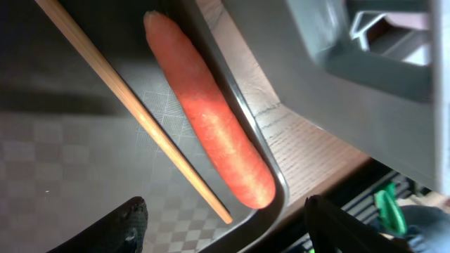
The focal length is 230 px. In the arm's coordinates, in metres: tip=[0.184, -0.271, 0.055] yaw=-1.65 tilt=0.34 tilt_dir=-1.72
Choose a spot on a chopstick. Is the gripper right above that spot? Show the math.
Chopstick: at (58, 16)
Going straight down, the gripper lands at: (193, 137)
Error right in the image ≈ -0.054 m
Error up in the image ≈ 0.071 m
Image right, in the arm's axes = (cos(yaw), sin(yaw)) = (cos(-1.65), sin(-1.65)) = (-0.079, -0.997)
Image up, in the arm's axes = (-sin(yaw), cos(yaw)) = (0.997, -0.079)
Move = error right · image right + error up · image up = -0.054 · (-0.079, -0.997) + 0.071 · (0.997, -0.079) = (0.075, 0.048) m
Goal = tip + move = (0.184, -0.271) + (0.075, 0.048) = (0.259, -0.223) m
Distance to move = √(0.075² + 0.048²) = 0.089 m
Lined up (within 0.02 m)? 0.089 ≥ 0.02, so no
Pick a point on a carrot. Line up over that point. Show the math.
Carrot: at (235, 157)
Going straight down, the gripper lands at: (193, 137)
Error right in the image ≈ 0.019 m
Error up in the image ≈ -0.003 m
Image right, in the arm's axes = (cos(yaw), sin(yaw)) = (cos(-1.65), sin(-1.65)) = (-0.079, -0.997)
Image up, in the arm's axes = (-sin(yaw), cos(yaw)) = (0.997, -0.079)
Move = error right · image right + error up · image up = 0.019 · (-0.079, -0.997) + (-0.003) · (0.997, -0.079) = (-0.004, -0.019) m
Goal = tip + move = (0.184, -0.271) + (-0.004, -0.019) = (0.180, -0.290) m
Distance to move = √((-0.004)² + (-0.019)²) = 0.019 m
Already lined up (within 0.02 m)? 0.019 < 0.02, so yes
